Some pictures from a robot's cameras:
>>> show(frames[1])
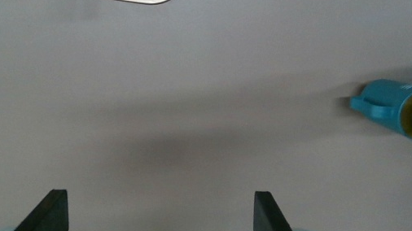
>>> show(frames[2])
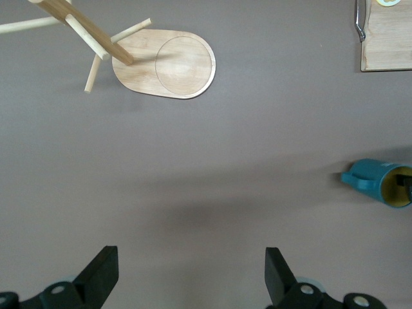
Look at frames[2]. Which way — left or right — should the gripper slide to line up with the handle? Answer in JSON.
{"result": "right"}
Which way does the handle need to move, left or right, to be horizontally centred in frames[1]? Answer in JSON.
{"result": "left"}
